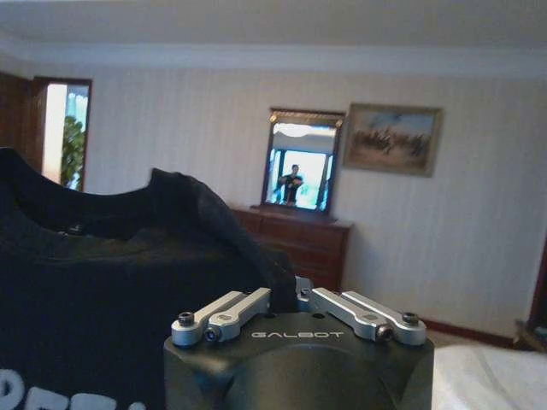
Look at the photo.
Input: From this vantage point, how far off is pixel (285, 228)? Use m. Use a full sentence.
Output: The camera's distance to pixel (285, 228) comes out to 2.90 metres.
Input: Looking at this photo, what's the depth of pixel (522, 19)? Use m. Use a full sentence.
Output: From the viewpoint of this photo, pixel (522, 19) is 2.30 metres away.
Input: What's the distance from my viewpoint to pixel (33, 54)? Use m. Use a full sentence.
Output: The distance between the lens and pixel (33, 54) is 4.22 metres.
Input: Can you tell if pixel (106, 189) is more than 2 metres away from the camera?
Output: Yes
